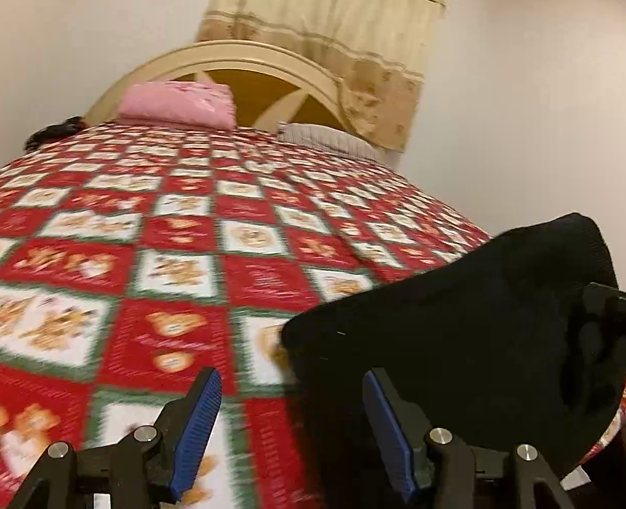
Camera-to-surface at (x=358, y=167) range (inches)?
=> 54.2 inches
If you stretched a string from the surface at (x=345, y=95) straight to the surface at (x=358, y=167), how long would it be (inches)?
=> 28.7 inches
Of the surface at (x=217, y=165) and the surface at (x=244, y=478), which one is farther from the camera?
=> the surface at (x=217, y=165)
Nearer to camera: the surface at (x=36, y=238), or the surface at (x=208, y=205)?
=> the surface at (x=36, y=238)
